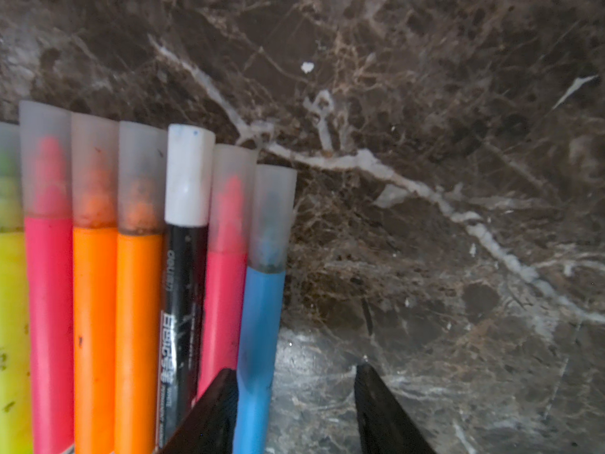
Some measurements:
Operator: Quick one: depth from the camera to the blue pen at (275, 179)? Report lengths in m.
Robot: It's about 0.09 meters away.
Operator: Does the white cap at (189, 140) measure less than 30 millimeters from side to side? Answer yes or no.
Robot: yes
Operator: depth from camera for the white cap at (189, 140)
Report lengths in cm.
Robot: Roughly 9 centimeters.
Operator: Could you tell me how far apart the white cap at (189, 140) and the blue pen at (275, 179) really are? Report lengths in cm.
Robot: Straight line: 3 centimeters.
